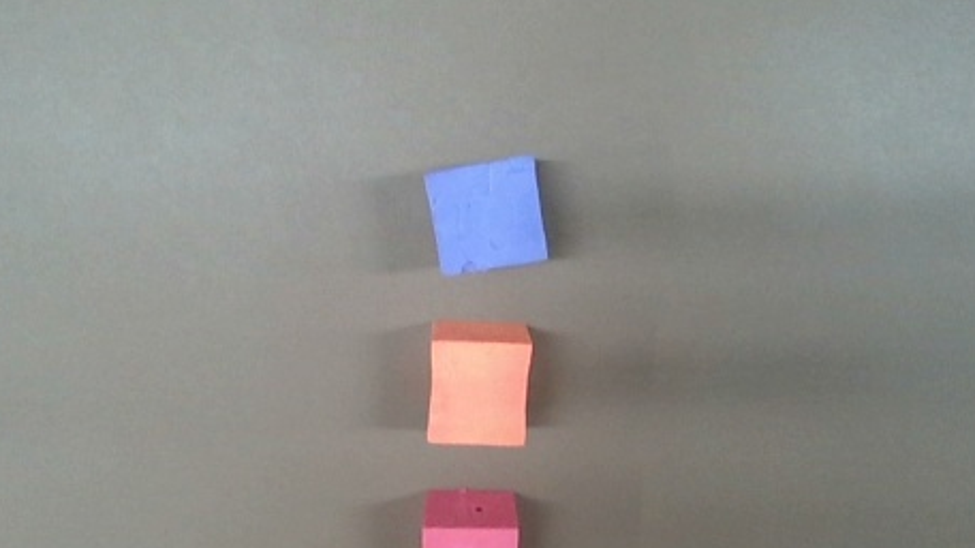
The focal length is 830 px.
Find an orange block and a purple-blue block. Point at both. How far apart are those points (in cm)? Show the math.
Orange block: pixel (482, 360), depth ≈ 48.9 cm
Purple-blue block: pixel (486, 206), depth ≈ 46.5 cm
Difference across the image ≈ 8.6 cm
Depth difference = 48.9 − 46.5 = 2.4 cm
Total distance = √(difference across the image² + depth difference²) = √(8.6² + 2.4²) = 8.9 cm
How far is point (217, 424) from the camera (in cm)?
55.7
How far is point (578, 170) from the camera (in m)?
0.518
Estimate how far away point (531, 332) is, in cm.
54.4
